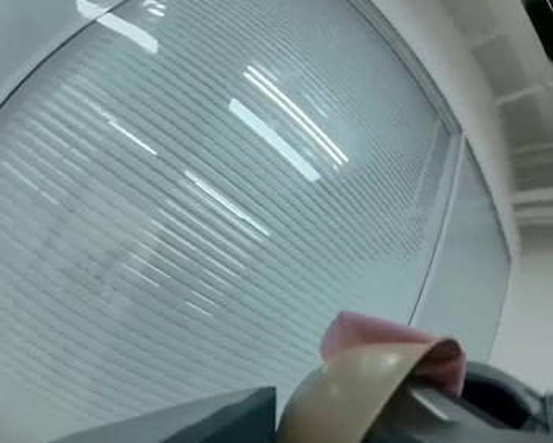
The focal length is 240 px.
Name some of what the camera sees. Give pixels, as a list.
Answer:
- cloth (382,339)

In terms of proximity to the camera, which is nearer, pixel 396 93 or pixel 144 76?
pixel 144 76

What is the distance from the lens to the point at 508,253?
1.185 m

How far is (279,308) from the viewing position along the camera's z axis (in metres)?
0.453

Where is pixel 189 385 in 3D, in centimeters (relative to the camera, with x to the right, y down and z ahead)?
(-16.5, 29.1, 35.4)

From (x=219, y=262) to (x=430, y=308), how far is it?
708mm

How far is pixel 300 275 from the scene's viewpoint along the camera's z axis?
1.591 feet

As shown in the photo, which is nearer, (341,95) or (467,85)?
(341,95)

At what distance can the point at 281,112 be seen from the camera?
1.703 feet

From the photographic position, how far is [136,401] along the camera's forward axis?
0.309m

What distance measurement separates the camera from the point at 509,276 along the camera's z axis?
3.871 feet

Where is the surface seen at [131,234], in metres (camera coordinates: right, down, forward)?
(-0.235, 0.013, 0.359)

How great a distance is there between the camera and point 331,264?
0.524 meters

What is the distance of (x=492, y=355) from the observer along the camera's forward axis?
95.0 cm

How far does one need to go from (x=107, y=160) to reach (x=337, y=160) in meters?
0.476

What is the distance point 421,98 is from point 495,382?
1.065 m

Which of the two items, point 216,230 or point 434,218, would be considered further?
point 434,218

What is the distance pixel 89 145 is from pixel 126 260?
20.2 cm
